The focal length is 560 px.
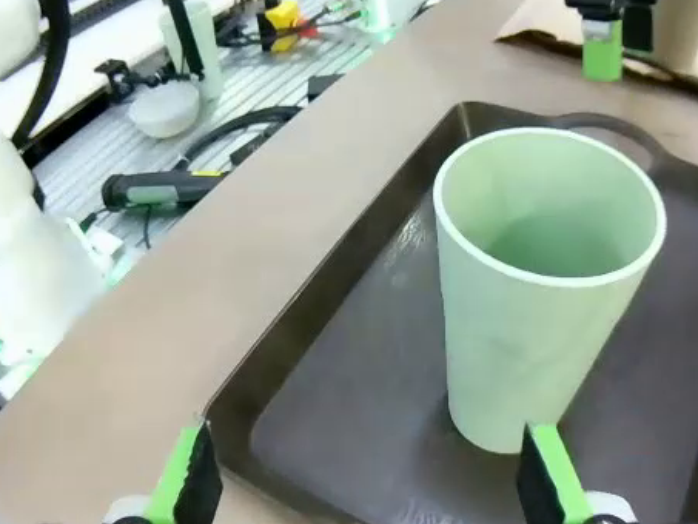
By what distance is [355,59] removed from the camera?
940 millimetres

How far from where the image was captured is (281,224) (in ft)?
1.476

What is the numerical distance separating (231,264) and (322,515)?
217 mm

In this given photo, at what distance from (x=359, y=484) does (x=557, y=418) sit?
0.370 feet

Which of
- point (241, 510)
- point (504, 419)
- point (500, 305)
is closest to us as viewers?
point (500, 305)

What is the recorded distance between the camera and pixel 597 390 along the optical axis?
311 millimetres

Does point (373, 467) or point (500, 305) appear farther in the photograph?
point (373, 467)

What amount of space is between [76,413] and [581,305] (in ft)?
1.074

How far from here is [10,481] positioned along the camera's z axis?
31.1cm

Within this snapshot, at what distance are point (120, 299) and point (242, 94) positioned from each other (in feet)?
1.884

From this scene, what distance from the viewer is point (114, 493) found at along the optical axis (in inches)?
11.93

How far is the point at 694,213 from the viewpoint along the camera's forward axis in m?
0.405

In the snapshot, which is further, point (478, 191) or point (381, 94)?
point (381, 94)

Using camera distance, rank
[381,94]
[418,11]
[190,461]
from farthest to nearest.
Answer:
[418,11] > [381,94] > [190,461]

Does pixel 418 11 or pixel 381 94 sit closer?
pixel 381 94

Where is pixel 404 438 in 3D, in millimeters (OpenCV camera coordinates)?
(31, 100, 307)

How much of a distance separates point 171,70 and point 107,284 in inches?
17.15

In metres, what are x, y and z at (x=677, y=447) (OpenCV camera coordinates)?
(0.192, 0.108, 0.277)

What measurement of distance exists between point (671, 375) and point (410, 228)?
21.7cm

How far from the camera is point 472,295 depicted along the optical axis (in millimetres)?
199

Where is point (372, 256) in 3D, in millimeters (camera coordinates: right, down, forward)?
(17, -4, 404)

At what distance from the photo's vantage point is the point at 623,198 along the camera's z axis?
8.34 inches

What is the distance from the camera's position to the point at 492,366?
0.223 metres
